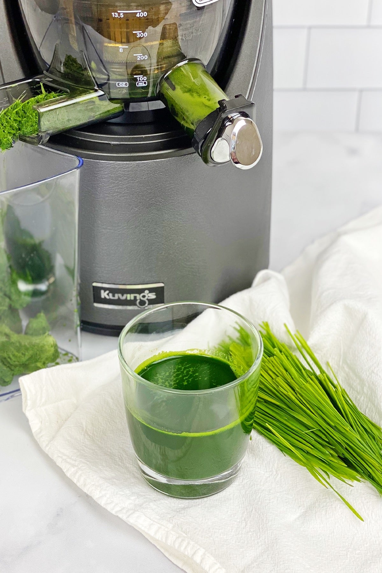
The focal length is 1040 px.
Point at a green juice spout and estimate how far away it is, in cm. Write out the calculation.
Position in the image: (210, 116)
Endpoints: (169, 70), (255, 164)
Span in the image = √((255 − 169)² + (164 − 70)²) = 127 px
Actual span ≈ 7.3 cm
Depth = focal length × actual span / span in the image = 1040 × 7.3 / 127 = 59.8 cm
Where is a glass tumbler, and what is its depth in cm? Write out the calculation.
Position in the image: (192, 416)
Endpoints: (189, 497), (191, 302)
Span in the image = √((191 − 189)² + (497 − 302)²) = 195 px
Actual span ≈ 10.7 cm
Depth = focal length × actual span / span in the image = 1040 × 10.7 / 195 = 57.1 cm
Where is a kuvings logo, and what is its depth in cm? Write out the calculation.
Position in the image: (128, 295)
Endpoints: (93, 295), (164, 295)
Span in the image = 164 − 93 = 71 px
Actual span ≈ 4.6 cm
Depth = focal length × actual span / span in the image = 1040 × 4.6 / 71 = 67.4 cm
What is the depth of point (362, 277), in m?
0.712
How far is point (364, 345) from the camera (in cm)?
64.8
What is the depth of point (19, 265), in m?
0.660
